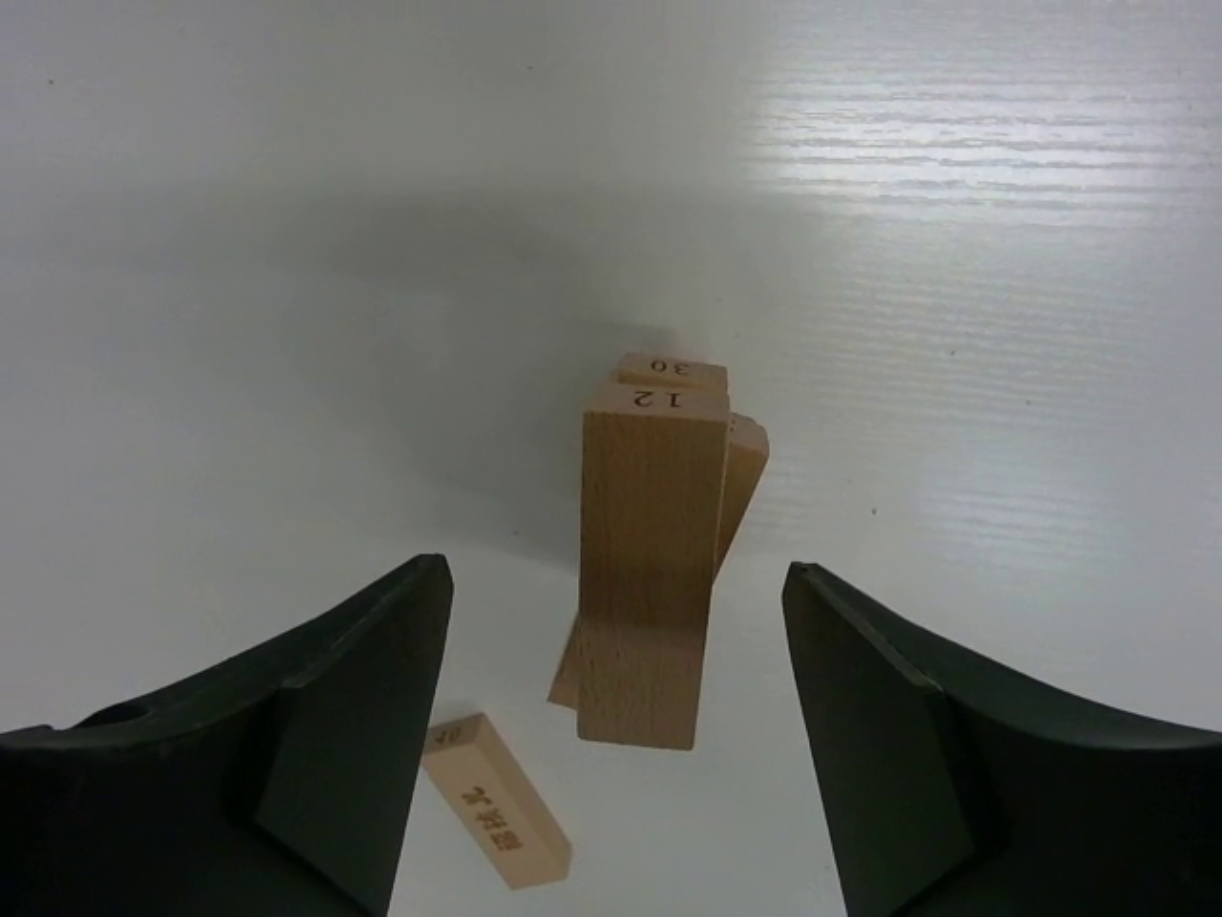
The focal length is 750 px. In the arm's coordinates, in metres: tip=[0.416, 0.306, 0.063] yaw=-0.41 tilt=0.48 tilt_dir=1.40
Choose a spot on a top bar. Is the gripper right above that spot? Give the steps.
Top bar: at (652, 574)
Spot straight below the gripper: (610, 577)
Gap right in the picture ~ 0.008 m
Gap up in the picture ~ 0.006 m
Picture right, in the arm's axes = (cos(yaw), sin(yaw)) = (cos(-0.41), sin(-0.41)) = (0.917, -0.399)
Picture up, in the arm's axes = (-sin(yaw), cos(yaw)) = (0.399, 0.917)
Move = gap right * picture right + gap up * picture up = 0.008 * (0.917, -0.399) + 0.006 * (0.399, 0.917) = (0.010, 0.002) m
Goal = tip + move = (0.416, 0.306) + (0.010, 0.002) = (0.426, 0.308) m
Distance to move = sqrt(0.010**2 + 0.002**2) = 0.010 m
Lined up (within 0.02 m)? 0.010 < 0.02, so yes
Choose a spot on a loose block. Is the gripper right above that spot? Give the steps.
Loose block: at (497, 803)
Spot straight below the gripper: (610, 577)
Gap right in the picture ~ -0.051 m
Gap up in the picture ~ -0.140 m
Picture right, in the arm's axes = (cos(yaw), sin(yaw)) = (cos(-0.41), sin(-0.41)) = (0.917, -0.399)
Picture up, in the arm's axes = (-sin(yaw), cos(yaw)) = (0.399, 0.917)
Move = gap right * picture right + gap up * picture up = -0.051 * (0.917, -0.399) + (-0.140) * (0.399, 0.917) = (-0.103, -0.108) m
Goal = tip + move = (0.416, 0.306) + (-0.103, -0.108) = (0.313, 0.198) m
Distance to move = sqrt((-0.103)**2 + (-0.108)**2) = 0.149 m
Lined up (within 0.02 m)? 0.149 >= 0.02, so no
